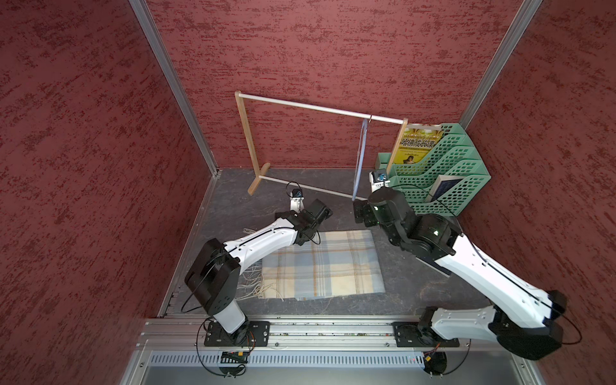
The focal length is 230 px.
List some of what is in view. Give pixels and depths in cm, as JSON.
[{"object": "yellow book in organizer", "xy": [409, 151], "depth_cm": 111.3}]
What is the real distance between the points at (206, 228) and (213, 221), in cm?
4.1
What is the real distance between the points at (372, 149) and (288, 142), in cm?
42.3
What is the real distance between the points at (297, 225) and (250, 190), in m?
0.603
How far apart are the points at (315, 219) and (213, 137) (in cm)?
74.9
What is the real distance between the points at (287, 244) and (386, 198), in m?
0.282
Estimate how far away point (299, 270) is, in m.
0.872
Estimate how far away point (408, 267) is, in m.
0.907
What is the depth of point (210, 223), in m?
1.040
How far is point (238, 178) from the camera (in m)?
1.195
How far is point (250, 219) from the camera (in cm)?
103.5
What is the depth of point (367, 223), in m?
0.600
